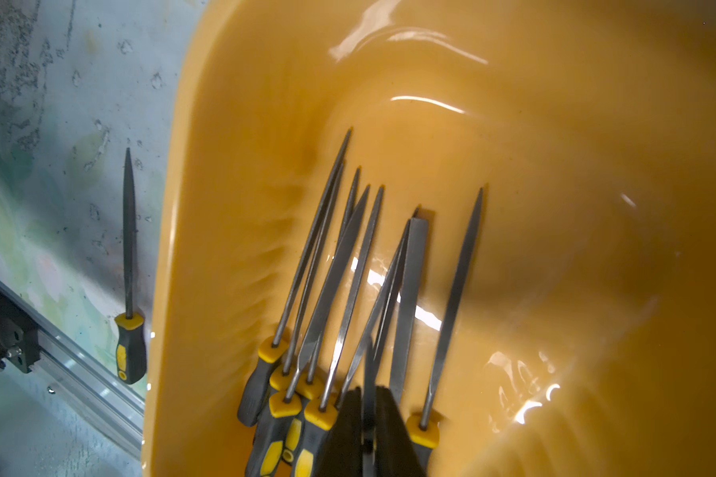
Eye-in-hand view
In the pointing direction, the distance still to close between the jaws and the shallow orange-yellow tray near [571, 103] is 4.0 centimetres.
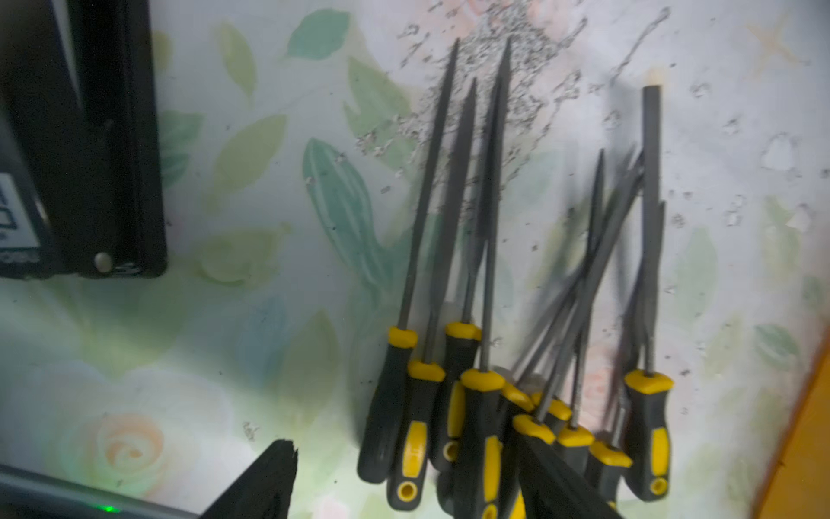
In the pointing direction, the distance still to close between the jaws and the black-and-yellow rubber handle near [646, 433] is 2.5 centimetres.
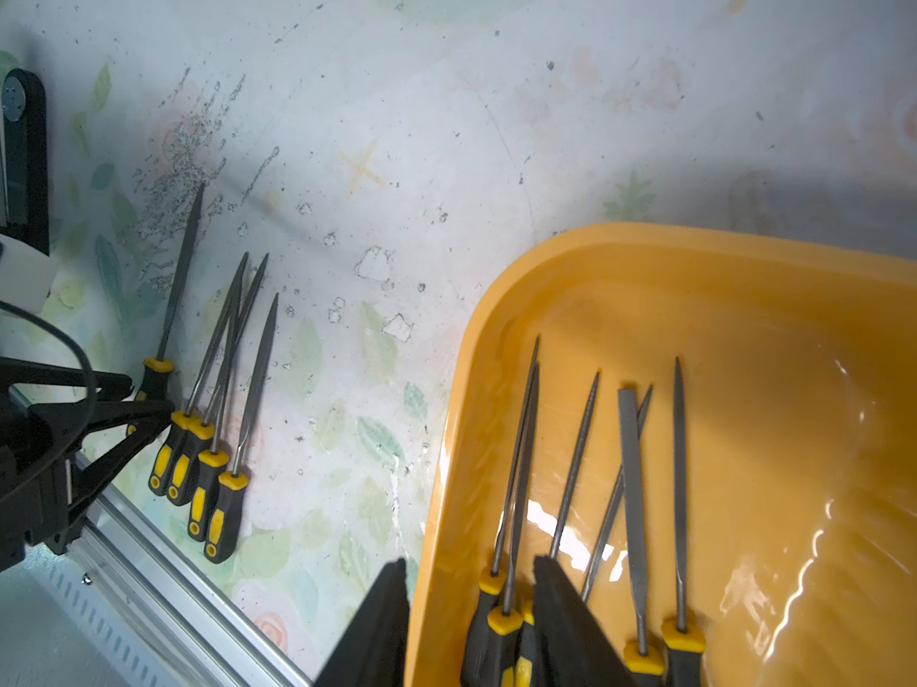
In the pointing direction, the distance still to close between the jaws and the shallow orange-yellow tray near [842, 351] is 7.6 centimetres.
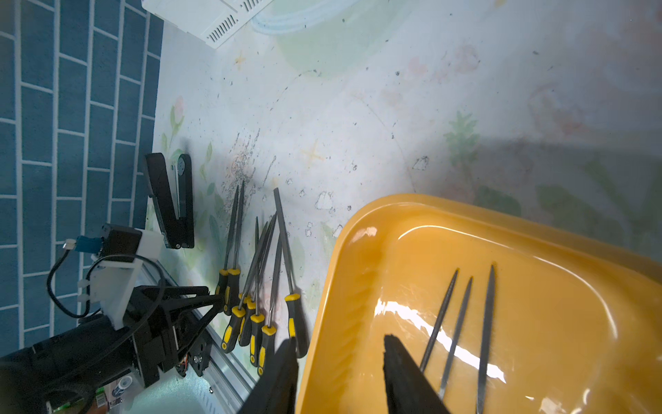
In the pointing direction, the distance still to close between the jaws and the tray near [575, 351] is 2.5 centimetres.
